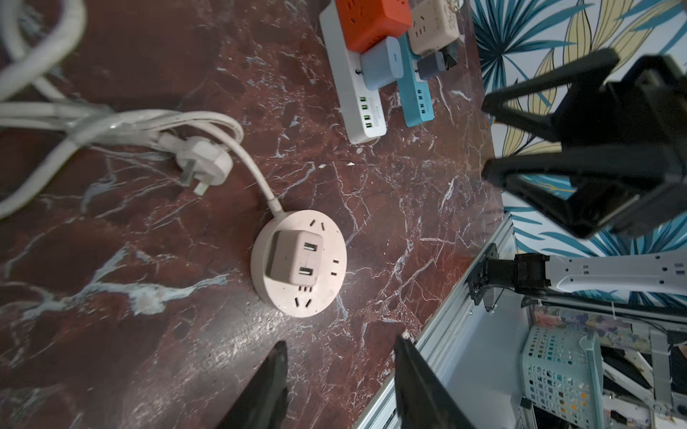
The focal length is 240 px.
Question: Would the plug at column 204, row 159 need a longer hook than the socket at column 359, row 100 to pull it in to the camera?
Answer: no

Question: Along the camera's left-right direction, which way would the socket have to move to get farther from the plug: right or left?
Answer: right

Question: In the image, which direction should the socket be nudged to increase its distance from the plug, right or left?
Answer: right

